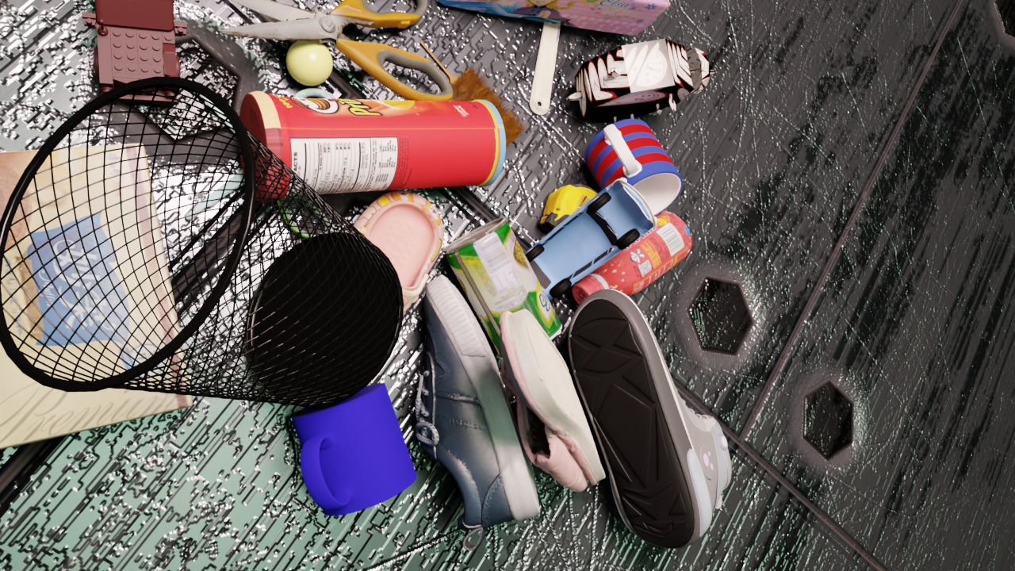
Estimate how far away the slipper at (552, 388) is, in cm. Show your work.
Opposite edges: (516, 310), (576, 491)
Real size across the view ≈ 16.3 cm
Size in pixels = √((576 - 516)² + (491 - 310)²) = 191 px
Focal length ≈ 730 px
Distance from the camera = focal length × real size / size in pixels = 730 × 16.3 / 191 = 62.3 cm
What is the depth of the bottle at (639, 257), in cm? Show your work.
Opposite edges: (576, 303), (679, 217)
Real size across the view ≈ 14.0 cm
Size in pixels = √((679 - 576)² + (303 - 217)²) = 134 px
Distance from the camera = focal length × real size / size in pixels = 730 × 14.0 / 134 = 76.3 cm
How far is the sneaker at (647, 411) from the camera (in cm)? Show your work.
Opposite edges: (608, 290), (695, 541)
Real size across the view ≈ 26.9 cm
Size in pixels = √((695 - 608)² + (541 - 290)²) = 266 px
Distance from the camera = focal length × real size / size in pixels = 730 × 26.9 / 266 = 73.8 cm
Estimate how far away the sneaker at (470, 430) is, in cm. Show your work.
Opposite edges: (428, 282), (506, 522)
Real size across the view ≈ 22.4 cm
Size in pixels = √((506 - 428)² + (522 - 282)²) = 252 px
Distance from the camera = focal length × real size / size in pixels = 730 × 22.4 / 252 = 64.9 cm
